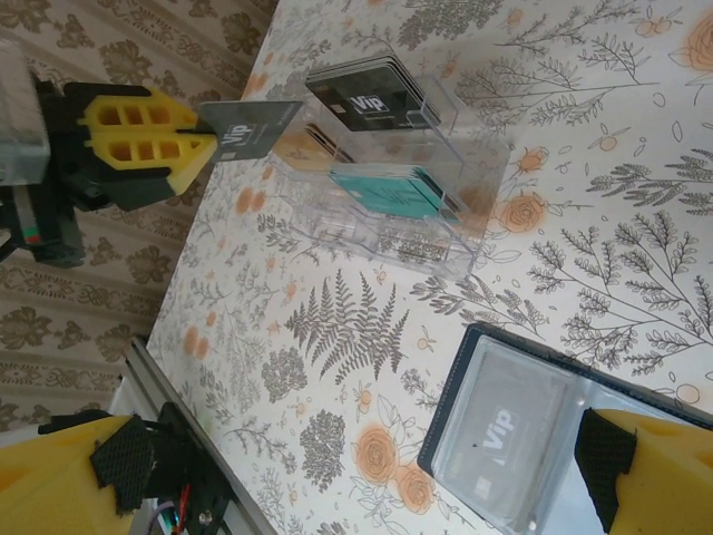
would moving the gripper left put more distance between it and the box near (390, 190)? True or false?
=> True
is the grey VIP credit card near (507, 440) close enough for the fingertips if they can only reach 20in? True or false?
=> True
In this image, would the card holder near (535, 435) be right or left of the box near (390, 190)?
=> Right
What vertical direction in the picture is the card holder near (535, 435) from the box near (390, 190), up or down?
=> Down
